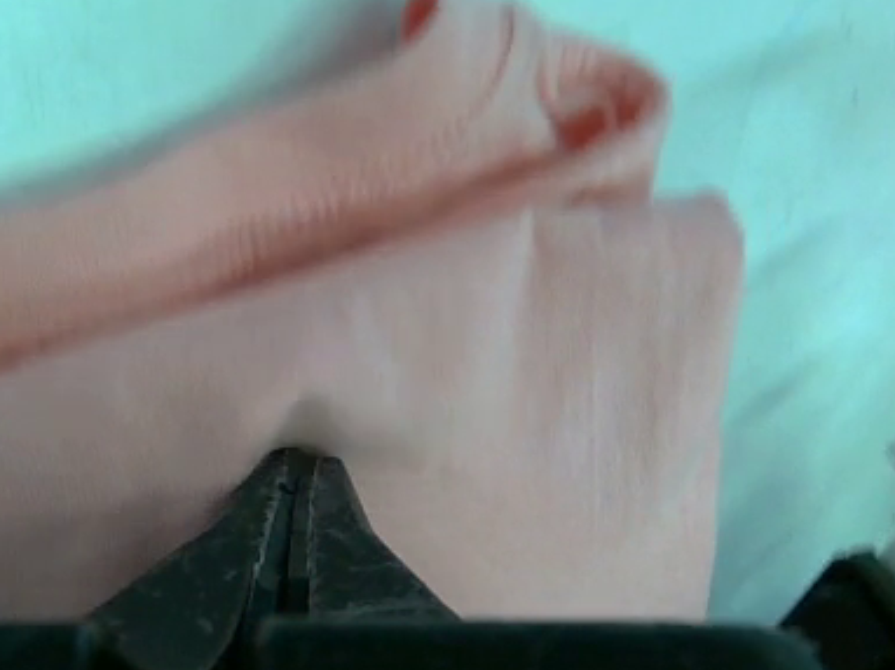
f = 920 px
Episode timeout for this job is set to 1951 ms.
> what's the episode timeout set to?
1951 ms
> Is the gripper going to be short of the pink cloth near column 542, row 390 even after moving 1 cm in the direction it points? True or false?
true
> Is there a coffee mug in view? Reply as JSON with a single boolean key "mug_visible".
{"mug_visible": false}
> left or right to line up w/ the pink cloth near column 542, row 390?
Pretty sure it's right.
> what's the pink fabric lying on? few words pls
a turquoise sheet or cloth
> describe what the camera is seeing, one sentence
A dark gripper's fingertips are at a folded pale pink cloth that lies on a turquoise fabric surface.
